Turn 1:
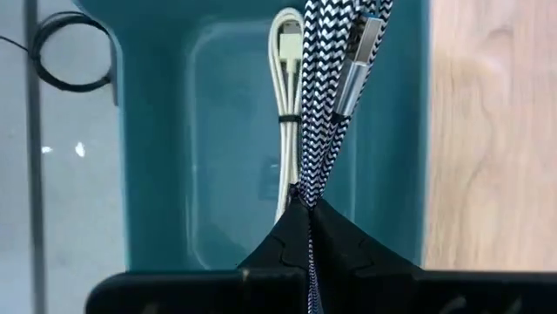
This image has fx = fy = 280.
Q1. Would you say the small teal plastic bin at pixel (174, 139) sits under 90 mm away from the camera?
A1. Nope.

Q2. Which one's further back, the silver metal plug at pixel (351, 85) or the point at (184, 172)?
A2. The point at (184, 172), it's more distant.

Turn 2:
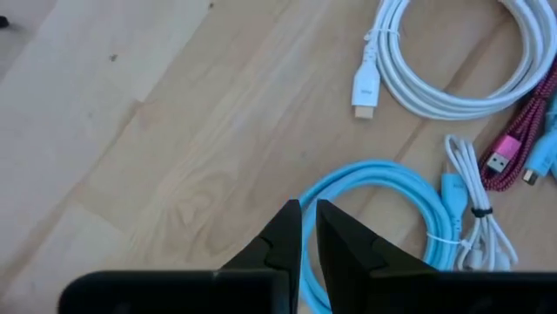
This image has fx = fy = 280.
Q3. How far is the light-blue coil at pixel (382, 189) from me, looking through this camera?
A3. About 231 mm from the camera.

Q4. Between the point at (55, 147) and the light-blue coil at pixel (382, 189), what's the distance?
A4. My estimate is 261 mm.

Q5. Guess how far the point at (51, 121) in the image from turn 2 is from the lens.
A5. It's roughly 215 mm from the lens.

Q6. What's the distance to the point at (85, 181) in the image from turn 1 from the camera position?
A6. The depth is 1191 mm.

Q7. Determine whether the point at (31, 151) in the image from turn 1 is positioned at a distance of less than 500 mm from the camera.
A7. Nope.

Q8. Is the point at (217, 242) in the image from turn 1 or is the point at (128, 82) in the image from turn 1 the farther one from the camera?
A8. Looks like the point at (217, 242) in the image from turn 1.

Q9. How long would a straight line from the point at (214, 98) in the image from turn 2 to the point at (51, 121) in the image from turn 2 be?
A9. roughly 127 mm

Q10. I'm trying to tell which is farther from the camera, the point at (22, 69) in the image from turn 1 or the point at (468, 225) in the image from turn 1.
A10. The more distant is the point at (22, 69) in the image from turn 1.

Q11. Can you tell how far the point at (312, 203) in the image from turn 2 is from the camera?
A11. 217 mm, roughly.

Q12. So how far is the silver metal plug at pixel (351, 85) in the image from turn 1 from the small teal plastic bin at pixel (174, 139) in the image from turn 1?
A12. About 132 mm.

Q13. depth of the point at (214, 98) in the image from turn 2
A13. Around 221 mm.

